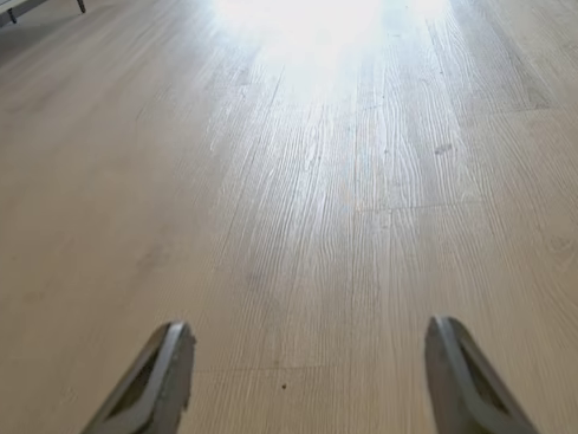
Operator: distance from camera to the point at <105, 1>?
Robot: From where the picture was taken, the point at <105, 1> is about 2.53 m away.
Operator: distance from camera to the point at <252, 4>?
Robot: From where the picture was taken, the point at <252, 4> is about 2.06 m away.
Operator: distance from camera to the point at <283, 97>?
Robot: From where the picture was taken, the point at <283, 97> is about 1.26 m away.
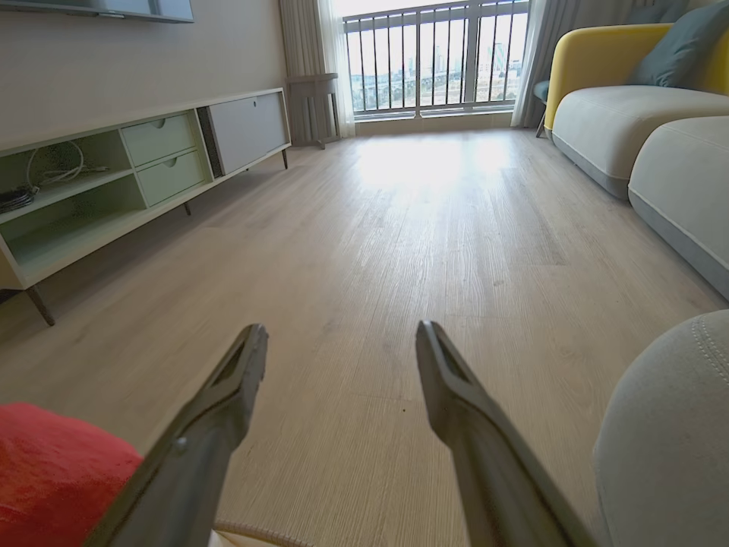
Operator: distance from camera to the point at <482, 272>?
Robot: From where the picture was taken, the point at <482, 272> is about 1.14 m away.
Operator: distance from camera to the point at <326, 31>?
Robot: From where the picture was taken, the point at <326, 31> is about 3.01 m away.
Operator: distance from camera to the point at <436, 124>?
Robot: From where the picture was taken, the point at <436, 124> is about 3.31 m away.
